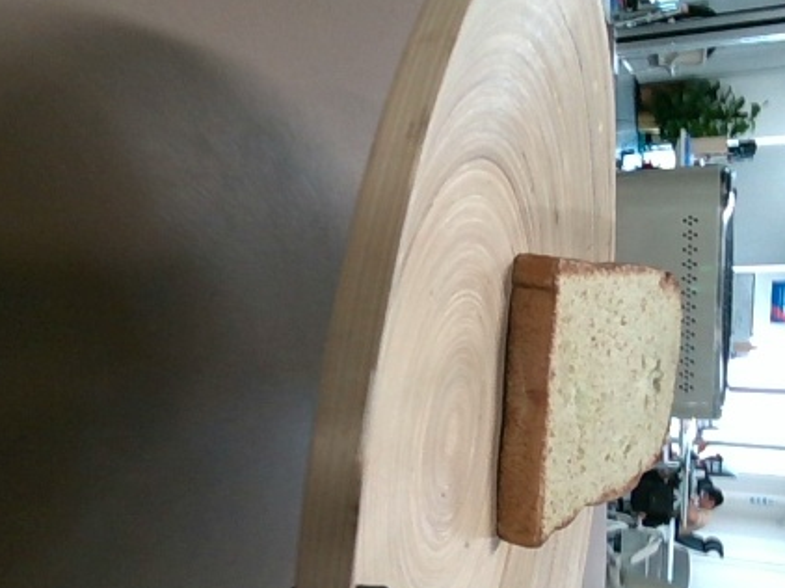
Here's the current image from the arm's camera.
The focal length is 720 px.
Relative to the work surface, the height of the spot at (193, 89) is 0.000 meters.
